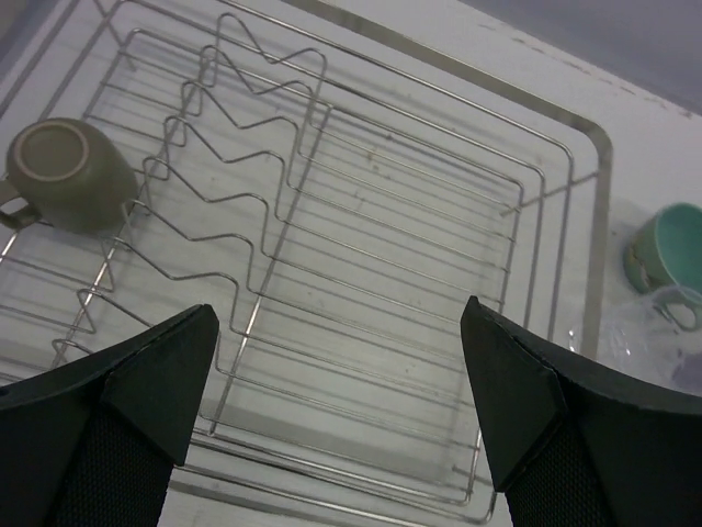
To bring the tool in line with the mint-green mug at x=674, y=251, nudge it right.
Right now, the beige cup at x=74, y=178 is 208 millimeters from the gripper tips.
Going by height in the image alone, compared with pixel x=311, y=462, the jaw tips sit higher.
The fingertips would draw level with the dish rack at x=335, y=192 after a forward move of 220 millimeters.
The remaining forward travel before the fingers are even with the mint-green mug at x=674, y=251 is 210 millimeters.
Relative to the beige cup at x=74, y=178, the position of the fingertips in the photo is lower.
